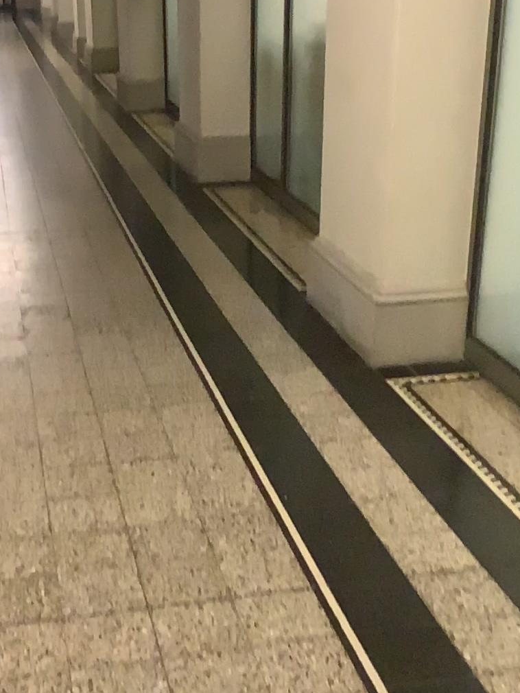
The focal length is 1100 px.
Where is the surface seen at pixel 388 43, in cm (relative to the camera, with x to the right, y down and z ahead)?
(43, -101, 375)

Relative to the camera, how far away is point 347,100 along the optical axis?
396 centimetres

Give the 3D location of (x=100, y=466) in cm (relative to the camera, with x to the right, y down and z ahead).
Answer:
(-48, 36, 326)

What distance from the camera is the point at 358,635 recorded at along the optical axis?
2.46 metres

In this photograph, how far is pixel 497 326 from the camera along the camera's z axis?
3.93m

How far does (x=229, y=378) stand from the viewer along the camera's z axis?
13.0ft

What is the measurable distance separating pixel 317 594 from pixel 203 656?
0.36 m

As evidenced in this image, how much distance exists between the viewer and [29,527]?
2909mm

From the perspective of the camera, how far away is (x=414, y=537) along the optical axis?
2.89m

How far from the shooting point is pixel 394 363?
4047mm

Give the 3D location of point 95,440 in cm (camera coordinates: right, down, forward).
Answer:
(-52, 30, 343)

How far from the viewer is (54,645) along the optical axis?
2.41 metres

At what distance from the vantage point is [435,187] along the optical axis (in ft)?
12.9
